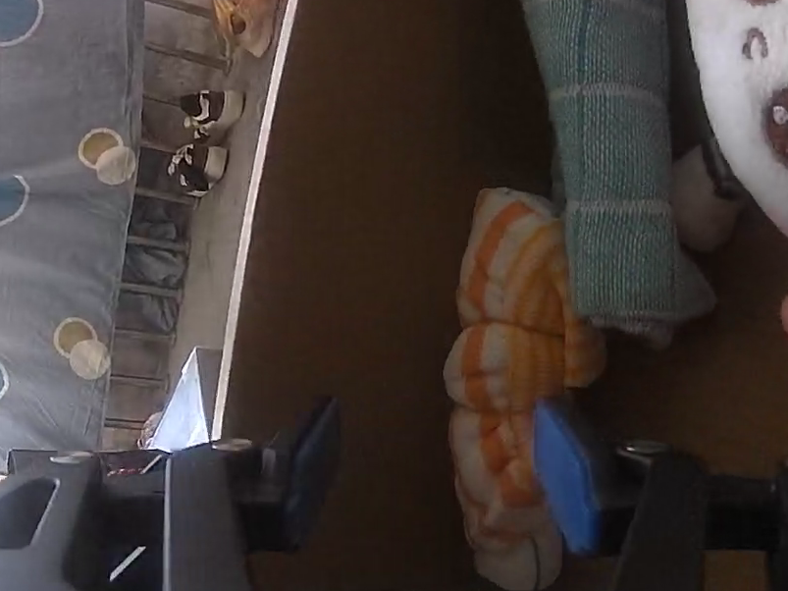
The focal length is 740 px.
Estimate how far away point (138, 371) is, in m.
2.34
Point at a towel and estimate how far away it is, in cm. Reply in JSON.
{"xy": [599, 63], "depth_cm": 20.4}
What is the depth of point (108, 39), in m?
2.05
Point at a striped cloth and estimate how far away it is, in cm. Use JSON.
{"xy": [510, 369], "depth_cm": 21.8}
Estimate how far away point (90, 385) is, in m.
2.14
